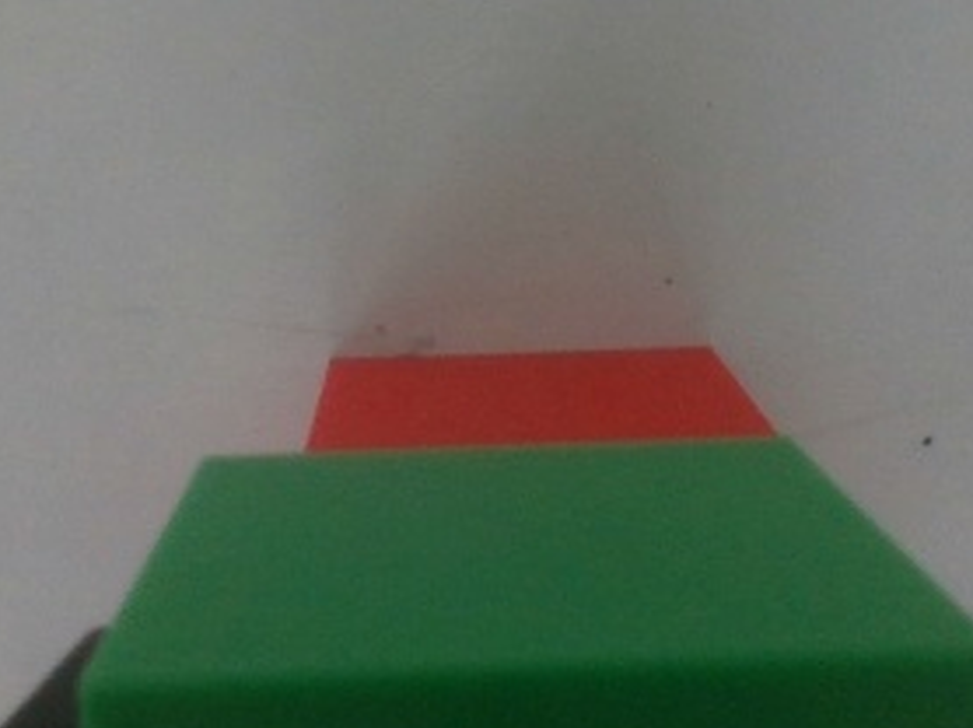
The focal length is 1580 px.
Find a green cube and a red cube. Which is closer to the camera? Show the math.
Green cube: pixel (544, 691), depth: about 9.1 cm
Red cube: pixel (537, 397), depth: about 18.8 cm
Compare the depths: 9.1 < 18.8
Closer: green cube
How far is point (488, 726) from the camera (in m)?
0.091
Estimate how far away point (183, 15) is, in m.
0.184
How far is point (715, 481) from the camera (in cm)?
14.5
